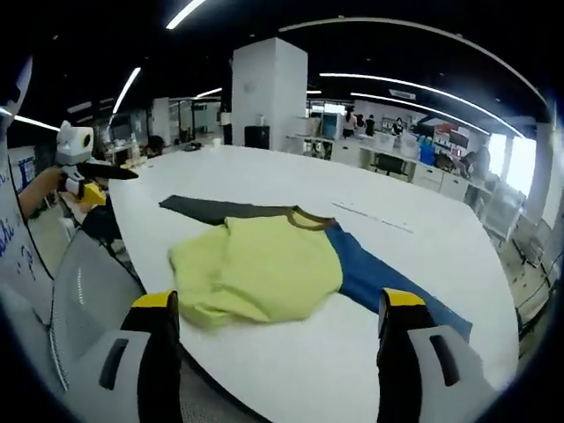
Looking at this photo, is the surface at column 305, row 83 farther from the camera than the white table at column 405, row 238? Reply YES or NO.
YES
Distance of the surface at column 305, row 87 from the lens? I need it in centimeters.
307.0 centimeters
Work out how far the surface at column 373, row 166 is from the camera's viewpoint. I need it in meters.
2.977 meters
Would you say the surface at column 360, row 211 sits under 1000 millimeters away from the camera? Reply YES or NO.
YES
